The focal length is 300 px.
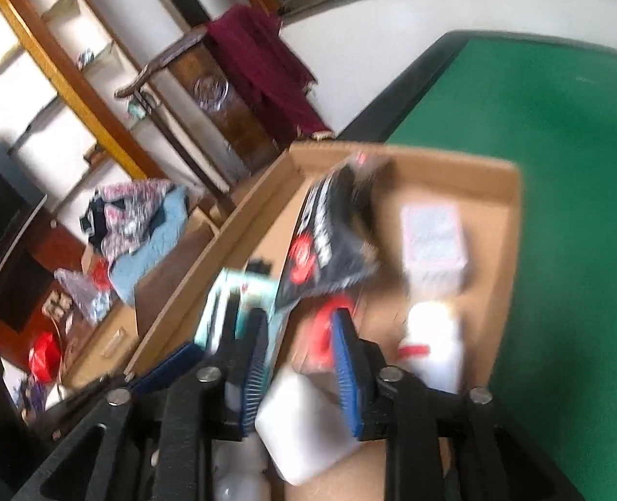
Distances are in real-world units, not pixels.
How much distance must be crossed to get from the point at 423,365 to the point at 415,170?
137 millimetres

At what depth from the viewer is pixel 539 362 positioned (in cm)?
11.2

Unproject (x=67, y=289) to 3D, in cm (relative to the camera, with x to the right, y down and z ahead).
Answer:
(-102.9, 17.3, 98.0)

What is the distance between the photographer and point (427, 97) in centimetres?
30.4

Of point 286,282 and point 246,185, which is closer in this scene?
point 286,282

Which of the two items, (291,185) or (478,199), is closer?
(478,199)

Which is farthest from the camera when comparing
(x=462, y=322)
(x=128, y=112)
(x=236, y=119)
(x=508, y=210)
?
(x=128, y=112)

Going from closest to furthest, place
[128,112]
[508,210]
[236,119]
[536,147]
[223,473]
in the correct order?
1. [223,473]
2. [508,210]
3. [536,147]
4. [236,119]
5. [128,112]

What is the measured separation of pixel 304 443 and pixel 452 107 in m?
0.323

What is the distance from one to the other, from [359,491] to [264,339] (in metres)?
0.096

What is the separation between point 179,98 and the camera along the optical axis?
1.300 m

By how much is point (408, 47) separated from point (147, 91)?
1245 millimetres

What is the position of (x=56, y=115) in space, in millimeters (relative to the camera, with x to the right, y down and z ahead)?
(-1261, -682, 1000)

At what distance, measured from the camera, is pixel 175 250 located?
34.06 inches

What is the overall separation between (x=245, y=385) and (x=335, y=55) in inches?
61.87

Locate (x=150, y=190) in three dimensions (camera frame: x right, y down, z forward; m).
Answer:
(-0.714, -0.269, 1.212)

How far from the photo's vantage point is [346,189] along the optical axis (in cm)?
17.8

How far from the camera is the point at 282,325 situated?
6.88 inches

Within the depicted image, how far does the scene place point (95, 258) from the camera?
1.180 m

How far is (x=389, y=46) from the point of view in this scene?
106.1cm

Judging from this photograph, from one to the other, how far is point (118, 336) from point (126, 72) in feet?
4.372

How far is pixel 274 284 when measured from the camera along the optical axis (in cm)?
18.3

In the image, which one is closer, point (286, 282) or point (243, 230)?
point (286, 282)
